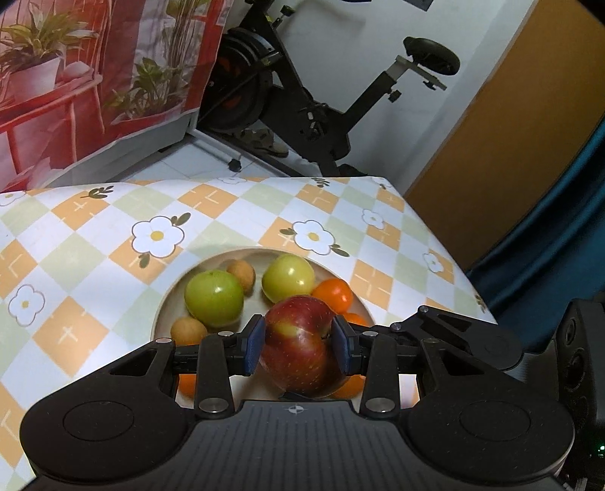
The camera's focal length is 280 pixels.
### How much further from the lens than the red apple at [303, 363] is the flower-checked table at [95, 242] (centimeters)?
~8.9 cm

### How much further from the lens than point [404, 308] is point [273, 75] (centimeters)?
~69.0 cm

### How much further from the lens than point [481, 178] is point [397, 105] (centimeters)?
~45.9 cm

### How much further from the lens than point [385, 204] is point [402, 176] (centimeters)?
~82.8 cm

### What's the distance from my viewpoint to point [323, 184] (centimeters)?
~43.6 cm

### I'd like to know the distance between the flower-checked table at [95, 242] and the red apple at [303, 363]. In centimeters, please.
~23.2 cm

